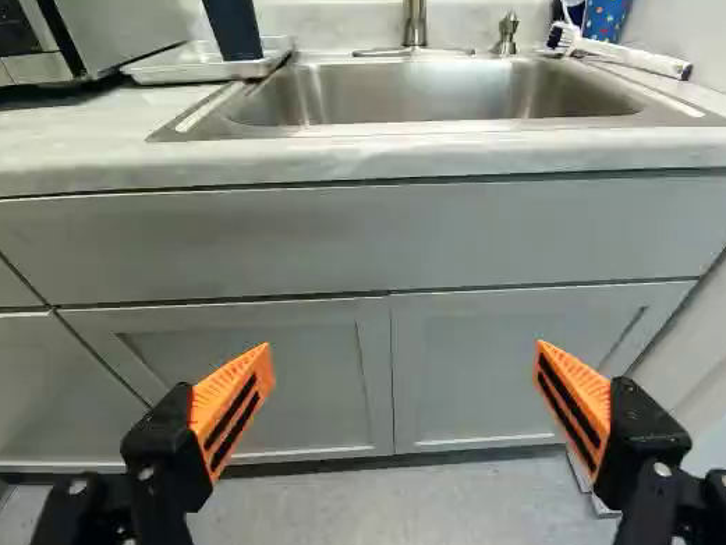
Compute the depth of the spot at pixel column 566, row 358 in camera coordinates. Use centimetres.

Estimated at 14.5 cm.

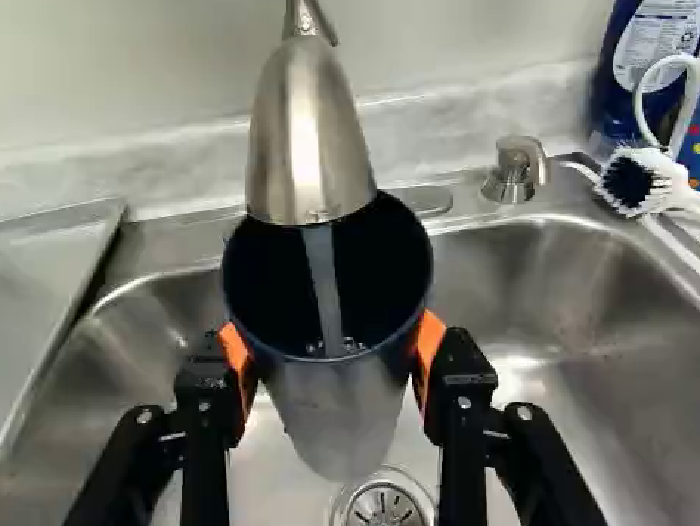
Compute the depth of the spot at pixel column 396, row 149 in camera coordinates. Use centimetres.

Estimated at 43.8 cm.

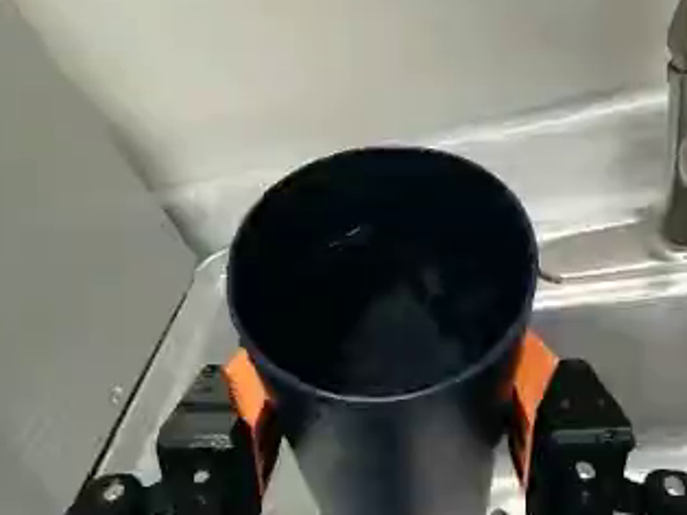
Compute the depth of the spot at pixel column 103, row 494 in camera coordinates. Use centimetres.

Estimated at 12.5 cm.

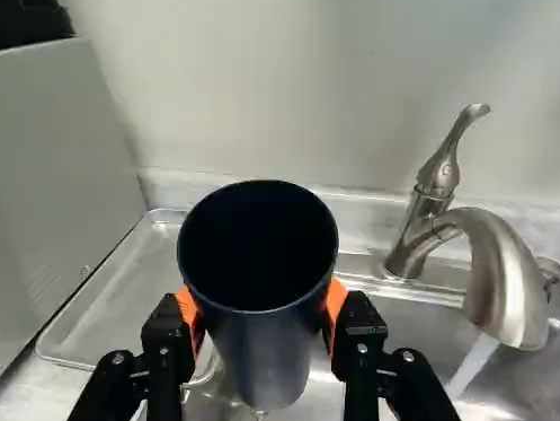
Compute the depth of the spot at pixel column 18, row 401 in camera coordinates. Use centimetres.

Estimated at 27.1 cm.

